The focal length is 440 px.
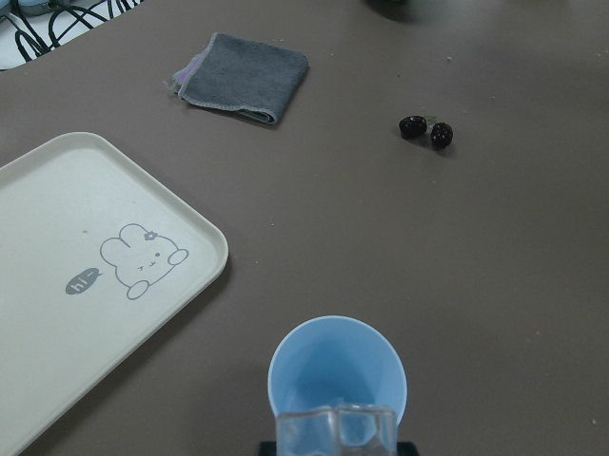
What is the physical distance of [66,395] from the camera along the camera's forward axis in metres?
0.30

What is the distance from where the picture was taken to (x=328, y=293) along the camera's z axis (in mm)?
368

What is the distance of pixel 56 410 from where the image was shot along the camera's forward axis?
0.30 meters

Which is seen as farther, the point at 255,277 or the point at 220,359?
the point at 255,277

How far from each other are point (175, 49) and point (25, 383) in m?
0.40

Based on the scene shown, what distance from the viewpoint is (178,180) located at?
422mm

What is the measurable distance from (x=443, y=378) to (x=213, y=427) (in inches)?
6.78

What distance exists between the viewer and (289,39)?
0.57 m

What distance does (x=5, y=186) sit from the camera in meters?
0.40

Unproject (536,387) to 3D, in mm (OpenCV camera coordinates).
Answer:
(176, 120, 337)

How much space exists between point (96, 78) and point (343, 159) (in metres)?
0.29

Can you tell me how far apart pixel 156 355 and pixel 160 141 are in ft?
0.74

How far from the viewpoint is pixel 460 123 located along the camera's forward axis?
19.95 inches

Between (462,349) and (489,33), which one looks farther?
(489,33)

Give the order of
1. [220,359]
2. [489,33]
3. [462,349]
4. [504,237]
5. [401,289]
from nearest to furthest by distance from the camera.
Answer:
[220,359]
[462,349]
[401,289]
[504,237]
[489,33]

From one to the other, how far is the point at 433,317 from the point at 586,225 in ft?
0.66

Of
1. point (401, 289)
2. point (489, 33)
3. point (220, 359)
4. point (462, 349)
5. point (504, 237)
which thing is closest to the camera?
point (220, 359)

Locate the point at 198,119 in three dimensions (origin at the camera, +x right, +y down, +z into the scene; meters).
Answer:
(-0.114, -0.119, 0.473)

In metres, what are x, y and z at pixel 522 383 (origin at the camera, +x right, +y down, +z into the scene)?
(0.167, 0.117, 0.338)

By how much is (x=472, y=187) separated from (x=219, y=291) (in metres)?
0.27

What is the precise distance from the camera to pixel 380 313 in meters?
0.36

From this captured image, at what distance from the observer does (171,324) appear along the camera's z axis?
1.119 feet
